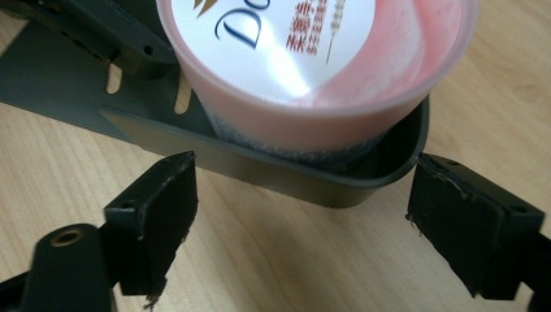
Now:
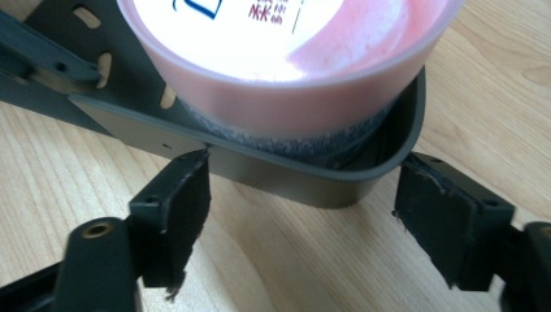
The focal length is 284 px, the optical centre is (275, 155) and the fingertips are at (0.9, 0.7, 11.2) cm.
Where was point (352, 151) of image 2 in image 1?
[361, 158]
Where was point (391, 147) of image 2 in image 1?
[397, 155]
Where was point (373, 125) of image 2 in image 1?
[383, 136]
